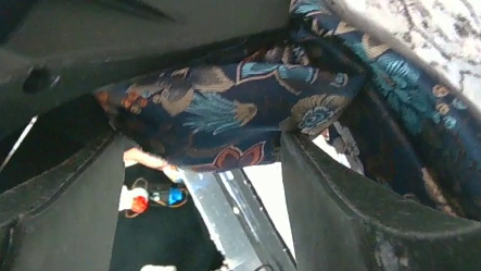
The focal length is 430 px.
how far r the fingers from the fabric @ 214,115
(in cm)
About 2.5cm.
